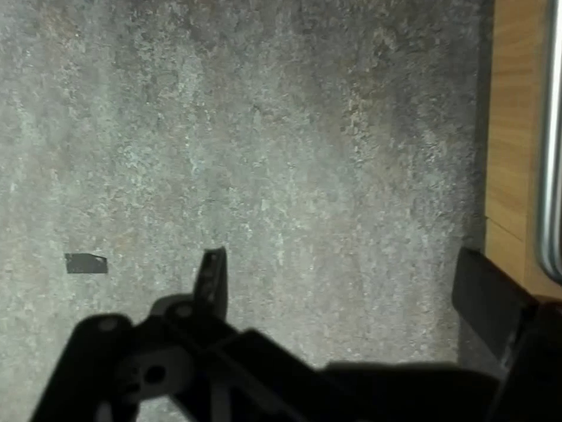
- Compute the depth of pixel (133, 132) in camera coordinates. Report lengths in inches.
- I'd say 35.6 in.
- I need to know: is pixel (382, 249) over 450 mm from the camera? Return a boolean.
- True
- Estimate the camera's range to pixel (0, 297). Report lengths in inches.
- 40.2 in, roughly.
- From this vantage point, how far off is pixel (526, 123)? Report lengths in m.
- About 0.628 m.
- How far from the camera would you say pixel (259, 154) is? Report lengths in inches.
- I'd estimate 35.3 in.
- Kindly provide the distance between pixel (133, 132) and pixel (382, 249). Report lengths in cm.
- Approximately 58.0 cm.
